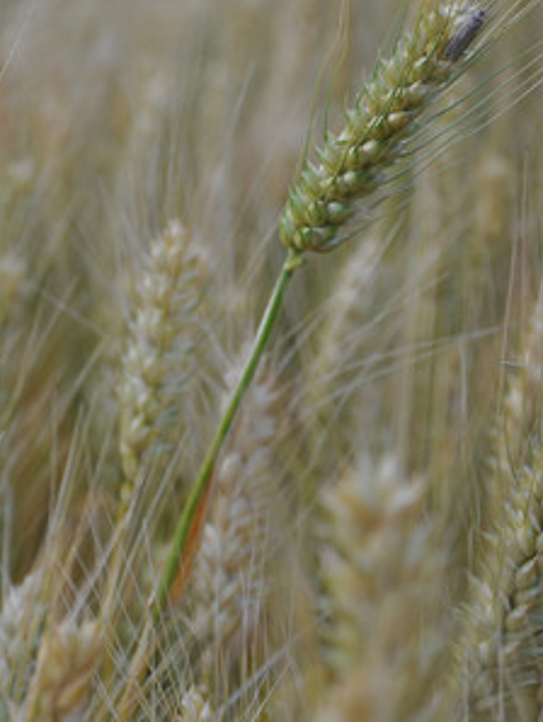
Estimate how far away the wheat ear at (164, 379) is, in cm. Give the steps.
Endpoints: (182, 223), (122, 503)
Physical size ≈ 7.7 cm
Size in pixels = √((182 - 122)² + (503 - 223)²) = 286 px
Focal length ≈ 3310 px
Distance from the camera = focal length · physical size / size in pixels = 3310 · 7.7 / 286 = 89.1 cm
